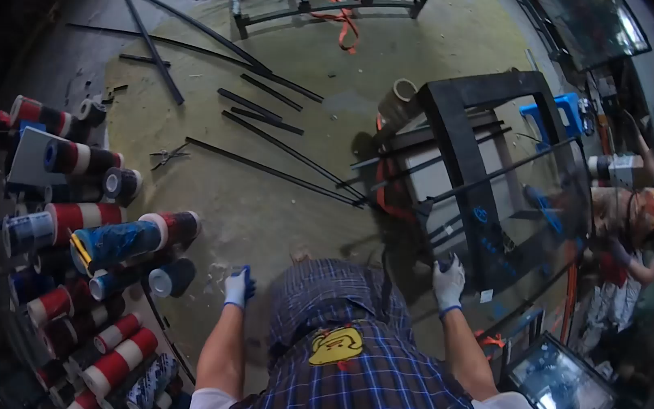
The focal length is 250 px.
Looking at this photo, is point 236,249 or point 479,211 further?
point 236,249

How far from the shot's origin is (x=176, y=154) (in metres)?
1.248

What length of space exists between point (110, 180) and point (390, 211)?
1.608 metres

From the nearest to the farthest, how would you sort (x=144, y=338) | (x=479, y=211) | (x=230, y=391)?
(x=230, y=391), (x=479, y=211), (x=144, y=338)

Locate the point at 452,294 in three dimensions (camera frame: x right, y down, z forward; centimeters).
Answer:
(28.4, 19.8, 48.3)

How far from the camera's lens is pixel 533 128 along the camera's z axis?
145.6cm

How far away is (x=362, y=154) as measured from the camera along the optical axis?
132.6cm

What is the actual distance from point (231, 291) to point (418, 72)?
1615 mm

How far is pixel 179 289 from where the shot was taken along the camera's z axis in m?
1.237

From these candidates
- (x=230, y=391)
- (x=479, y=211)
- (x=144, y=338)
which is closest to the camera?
(x=230, y=391)

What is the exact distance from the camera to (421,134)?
3.399 ft

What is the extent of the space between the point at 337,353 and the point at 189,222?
4.037ft

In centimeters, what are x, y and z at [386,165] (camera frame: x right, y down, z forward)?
(30.9, -20.6, 126.7)

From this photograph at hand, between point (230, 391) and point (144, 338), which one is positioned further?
point (144, 338)

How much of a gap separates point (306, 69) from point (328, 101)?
0.263m

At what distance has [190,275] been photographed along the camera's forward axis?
4.115ft

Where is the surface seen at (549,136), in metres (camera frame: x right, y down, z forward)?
(1.005, -0.337, 0.759)

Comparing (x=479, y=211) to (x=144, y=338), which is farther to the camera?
(x=144, y=338)

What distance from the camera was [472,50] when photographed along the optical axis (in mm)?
1370

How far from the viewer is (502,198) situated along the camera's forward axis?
1131 millimetres

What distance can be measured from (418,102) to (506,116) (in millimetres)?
1315

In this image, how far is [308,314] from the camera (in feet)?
1.462

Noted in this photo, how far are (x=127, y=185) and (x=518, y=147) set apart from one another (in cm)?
259.0
